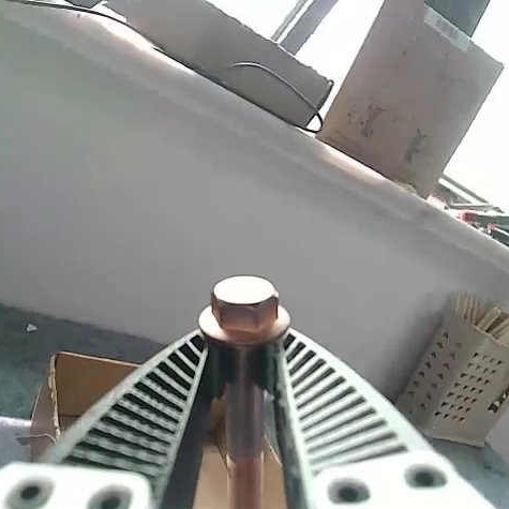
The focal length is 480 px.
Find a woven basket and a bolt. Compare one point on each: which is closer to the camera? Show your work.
Woven basket: pixel (470, 370), depth ~ 61.9 cm
Bolt: pixel (242, 323), depth ~ 11.8 cm
Comparison: 11.8 < 61.9
Answer: bolt
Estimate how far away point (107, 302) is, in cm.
49.2
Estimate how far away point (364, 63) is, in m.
0.52
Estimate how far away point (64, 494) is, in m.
0.07
